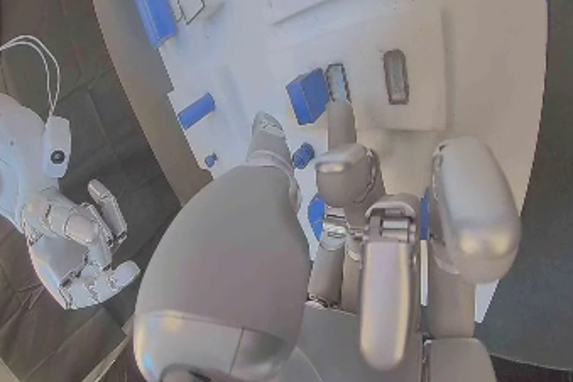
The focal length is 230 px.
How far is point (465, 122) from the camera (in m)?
0.105
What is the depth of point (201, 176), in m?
0.395
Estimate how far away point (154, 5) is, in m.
0.193
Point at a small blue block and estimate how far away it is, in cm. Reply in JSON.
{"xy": [310, 93], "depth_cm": 12.9}
